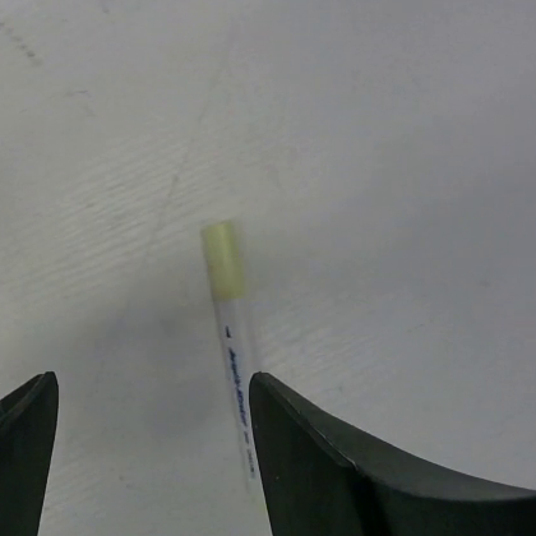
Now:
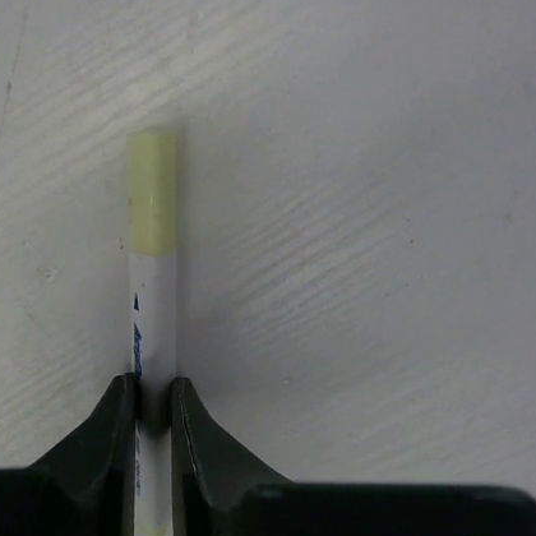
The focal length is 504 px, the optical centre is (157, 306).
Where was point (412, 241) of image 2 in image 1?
[422, 300]
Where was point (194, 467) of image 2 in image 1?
on the gripper
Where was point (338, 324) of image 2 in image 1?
[374, 354]
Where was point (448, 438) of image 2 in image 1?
[452, 446]
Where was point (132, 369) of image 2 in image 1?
[230, 378]
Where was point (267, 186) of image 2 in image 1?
[329, 258]
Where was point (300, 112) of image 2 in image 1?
[351, 214]
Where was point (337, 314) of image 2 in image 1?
[373, 347]
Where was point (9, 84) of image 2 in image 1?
[173, 183]
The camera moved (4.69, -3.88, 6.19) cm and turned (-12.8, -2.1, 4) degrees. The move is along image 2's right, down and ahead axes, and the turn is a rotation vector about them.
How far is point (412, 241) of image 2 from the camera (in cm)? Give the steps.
Match in image 1: (422, 300)
Lens distortion: small
With the camera's turn undone = (422, 300) rotated by (12.8, 2.1, -4) degrees = (450, 163)
Shift in y = 163 − 241 = -78 px
Pixels from centre = 163 − 306 = -143 px
Depth = (focal length × move down − pixels from centre × move ahead) / shift = (504 × (-3.88) − (-143) × 6.19) / (-78) = (-1955.52 − (-885.17)) / (-78) = -1070.35 / (-78) = 13.7 cm
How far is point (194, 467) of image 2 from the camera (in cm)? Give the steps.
Match in image 1: it moves with the camera, so can't triangulate
Depth ≈ 8.2 cm
